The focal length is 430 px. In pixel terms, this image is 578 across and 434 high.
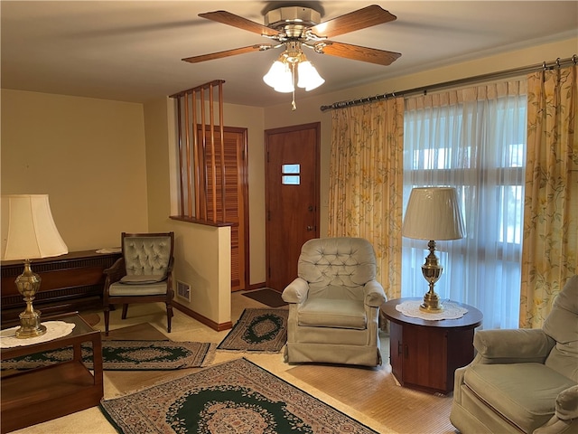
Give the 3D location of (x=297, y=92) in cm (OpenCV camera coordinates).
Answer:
(9, -133, 458)

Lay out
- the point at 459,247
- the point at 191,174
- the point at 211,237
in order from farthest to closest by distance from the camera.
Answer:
the point at 191,174 → the point at 211,237 → the point at 459,247

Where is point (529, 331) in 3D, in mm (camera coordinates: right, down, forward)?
(1386, 658, 2457)

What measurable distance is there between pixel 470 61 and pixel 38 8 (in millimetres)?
2958

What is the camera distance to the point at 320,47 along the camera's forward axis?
233 cm

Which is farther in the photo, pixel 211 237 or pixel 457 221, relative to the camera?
pixel 211 237

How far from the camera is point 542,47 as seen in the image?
9.64ft

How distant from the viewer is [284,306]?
16.1 ft

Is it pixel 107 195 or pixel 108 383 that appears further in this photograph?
pixel 107 195

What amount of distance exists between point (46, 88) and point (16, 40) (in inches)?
67.2

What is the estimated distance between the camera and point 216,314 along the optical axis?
4.17 m

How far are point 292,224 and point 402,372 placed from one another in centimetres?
256

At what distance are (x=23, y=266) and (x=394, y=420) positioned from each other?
3.80 m

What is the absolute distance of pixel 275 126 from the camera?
542cm

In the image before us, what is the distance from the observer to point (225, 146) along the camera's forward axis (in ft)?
17.5

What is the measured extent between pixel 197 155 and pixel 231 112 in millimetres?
919

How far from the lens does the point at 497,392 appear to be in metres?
2.09

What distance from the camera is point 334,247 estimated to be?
3.81 m

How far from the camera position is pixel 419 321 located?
113 inches

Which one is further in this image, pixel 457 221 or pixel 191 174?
pixel 191 174

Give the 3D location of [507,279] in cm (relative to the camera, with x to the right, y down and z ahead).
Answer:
(163, 47, 320)

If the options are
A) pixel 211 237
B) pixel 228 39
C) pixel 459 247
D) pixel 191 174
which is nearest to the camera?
pixel 228 39

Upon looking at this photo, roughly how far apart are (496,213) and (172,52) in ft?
8.77
